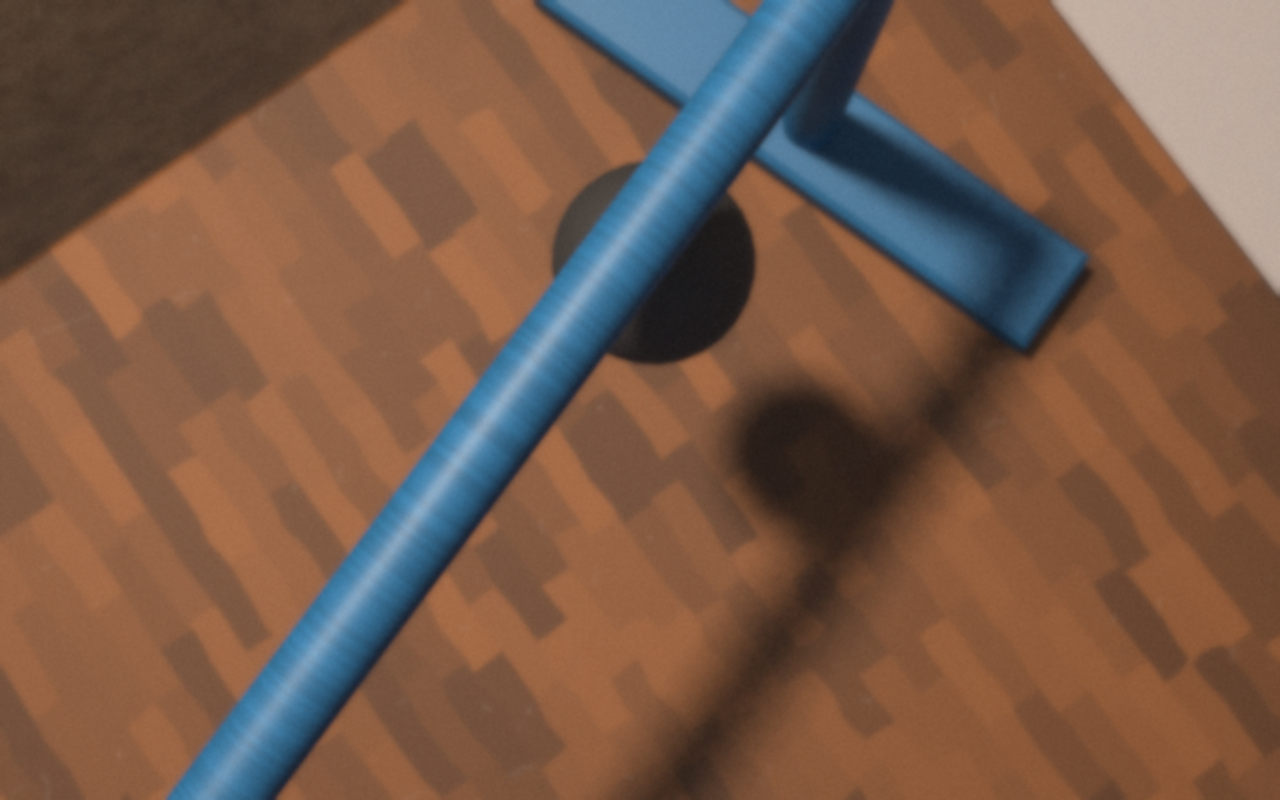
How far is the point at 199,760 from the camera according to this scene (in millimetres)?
260

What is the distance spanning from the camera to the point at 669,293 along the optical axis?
0.298m

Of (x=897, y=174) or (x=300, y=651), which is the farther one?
(x=897, y=174)

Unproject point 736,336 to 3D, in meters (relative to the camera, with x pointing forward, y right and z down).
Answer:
(0.434, 0.026, -0.017)

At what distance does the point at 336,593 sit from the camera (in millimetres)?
261

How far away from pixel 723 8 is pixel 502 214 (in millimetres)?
80

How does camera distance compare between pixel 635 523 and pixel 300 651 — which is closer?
pixel 300 651

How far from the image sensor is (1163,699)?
16.69 inches

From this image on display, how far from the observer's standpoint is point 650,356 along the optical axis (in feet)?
1.013

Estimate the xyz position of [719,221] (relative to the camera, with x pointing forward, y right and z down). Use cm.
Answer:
(30.2, 1.5, -3.3)

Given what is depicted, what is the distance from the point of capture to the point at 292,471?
0.430 meters

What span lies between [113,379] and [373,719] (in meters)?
0.114

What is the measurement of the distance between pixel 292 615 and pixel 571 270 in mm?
194

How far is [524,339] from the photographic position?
266 mm

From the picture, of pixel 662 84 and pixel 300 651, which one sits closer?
pixel 300 651

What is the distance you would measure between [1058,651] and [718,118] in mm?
216

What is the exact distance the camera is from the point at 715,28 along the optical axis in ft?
1.410

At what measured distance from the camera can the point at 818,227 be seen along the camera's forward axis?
437 millimetres

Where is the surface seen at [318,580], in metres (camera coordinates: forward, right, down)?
(0.427, -0.084, 0.047)

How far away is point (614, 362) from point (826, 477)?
0.064 meters

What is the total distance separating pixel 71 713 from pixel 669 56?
0.763 feet
